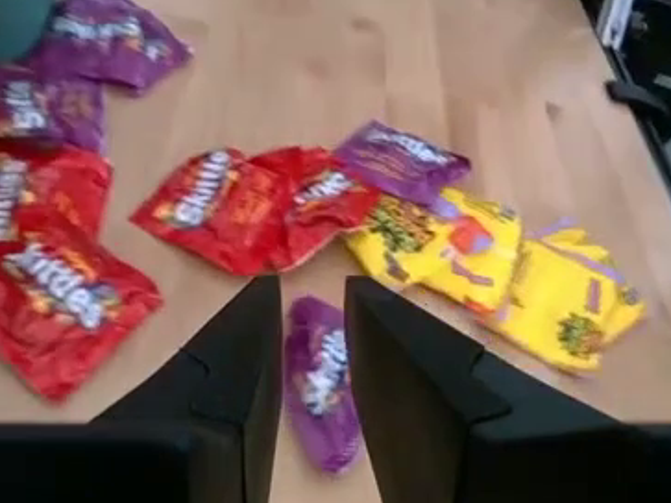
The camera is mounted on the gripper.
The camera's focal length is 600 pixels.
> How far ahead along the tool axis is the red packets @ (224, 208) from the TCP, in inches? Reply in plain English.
The fingertips would draw level with the red packets @ (224, 208) after a forward move of 7.8 inches.
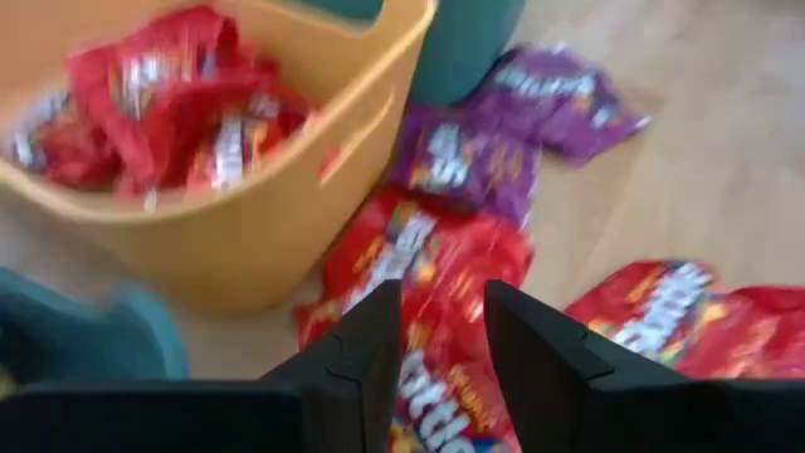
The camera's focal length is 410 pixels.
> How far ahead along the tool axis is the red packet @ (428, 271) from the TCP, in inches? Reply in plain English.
The fingertips would draw level with the red packet @ (428, 271) after a forward move of 1.7 inches.
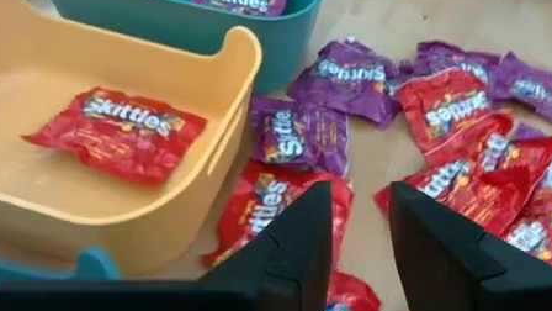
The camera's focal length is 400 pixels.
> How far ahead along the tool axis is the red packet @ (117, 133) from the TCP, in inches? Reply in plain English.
The fingertips would draw level with the red packet @ (117, 133) after a forward move of 5.2 inches.
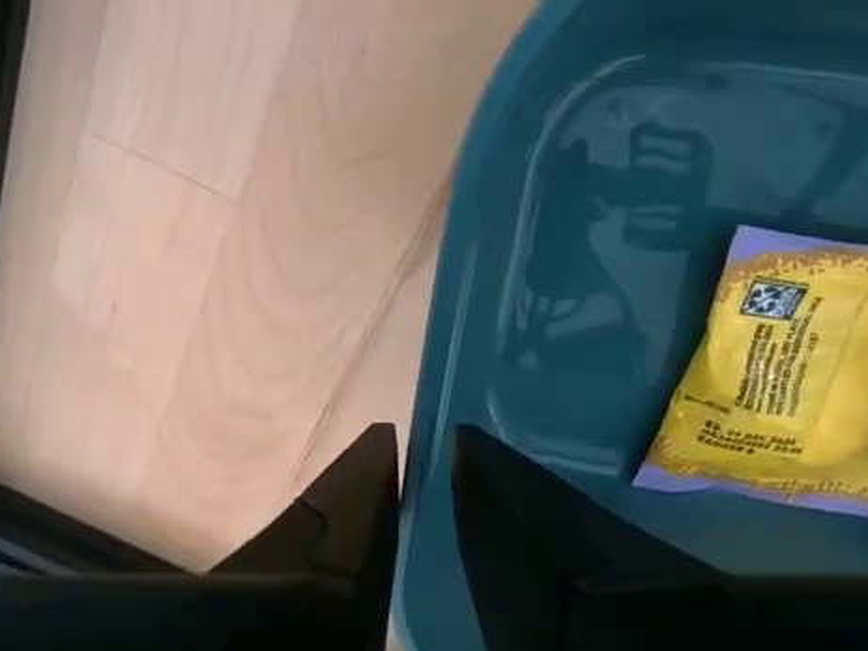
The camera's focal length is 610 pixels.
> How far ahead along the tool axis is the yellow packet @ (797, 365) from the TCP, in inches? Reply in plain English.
The fingertips would draw level with the yellow packet @ (797, 365) after a forward move of 1.4 inches.
